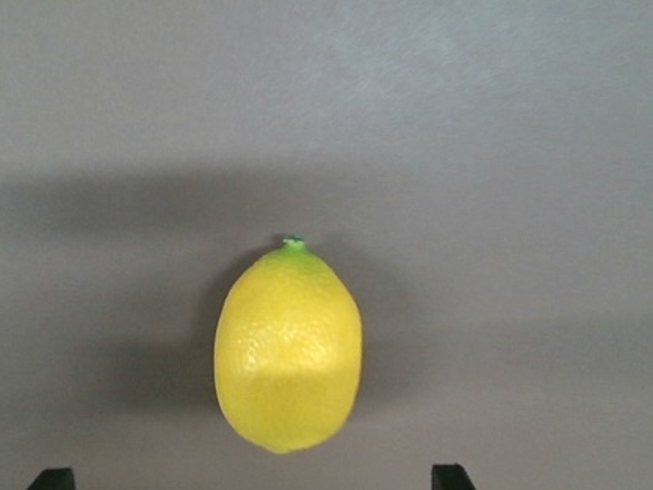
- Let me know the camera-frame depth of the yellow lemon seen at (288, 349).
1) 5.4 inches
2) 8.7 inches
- 2)
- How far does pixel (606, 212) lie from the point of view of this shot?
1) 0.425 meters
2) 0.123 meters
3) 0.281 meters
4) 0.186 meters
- 3)
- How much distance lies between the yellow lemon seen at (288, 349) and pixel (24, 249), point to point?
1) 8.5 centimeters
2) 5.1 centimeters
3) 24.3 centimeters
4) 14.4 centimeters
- 4)
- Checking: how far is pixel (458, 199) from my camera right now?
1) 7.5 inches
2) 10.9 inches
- 2)
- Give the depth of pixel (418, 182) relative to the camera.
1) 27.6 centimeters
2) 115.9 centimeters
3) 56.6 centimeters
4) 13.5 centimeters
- 1)
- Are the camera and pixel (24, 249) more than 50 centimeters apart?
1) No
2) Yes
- 1)
